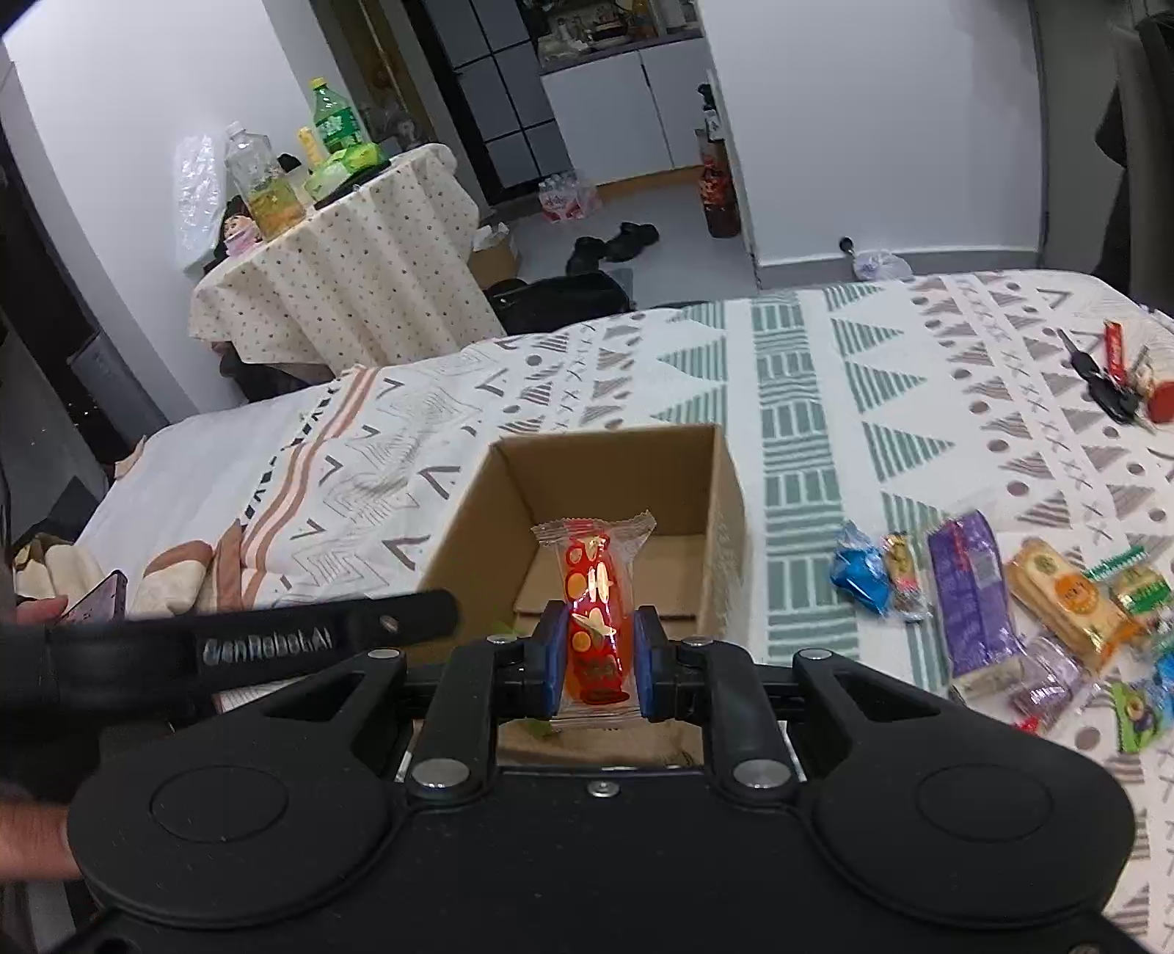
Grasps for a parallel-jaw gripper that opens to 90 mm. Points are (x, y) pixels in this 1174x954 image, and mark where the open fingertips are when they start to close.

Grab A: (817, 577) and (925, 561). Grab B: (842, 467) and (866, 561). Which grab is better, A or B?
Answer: A

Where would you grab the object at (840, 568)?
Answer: [[817, 591], [926, 553]]

